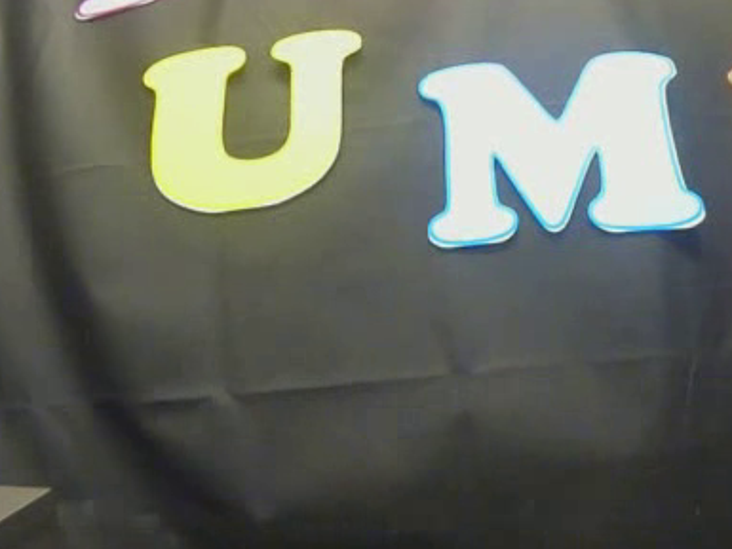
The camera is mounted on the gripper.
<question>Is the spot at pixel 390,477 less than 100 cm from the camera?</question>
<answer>Yes</answer>
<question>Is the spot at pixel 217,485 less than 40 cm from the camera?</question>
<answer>No</answer>
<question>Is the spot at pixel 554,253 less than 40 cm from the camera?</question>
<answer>No</answer>
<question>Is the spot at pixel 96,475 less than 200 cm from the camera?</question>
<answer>Yes</answer>
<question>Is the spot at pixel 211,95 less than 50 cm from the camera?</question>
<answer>No</answer>
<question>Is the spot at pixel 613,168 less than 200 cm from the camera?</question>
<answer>Yes</answer>
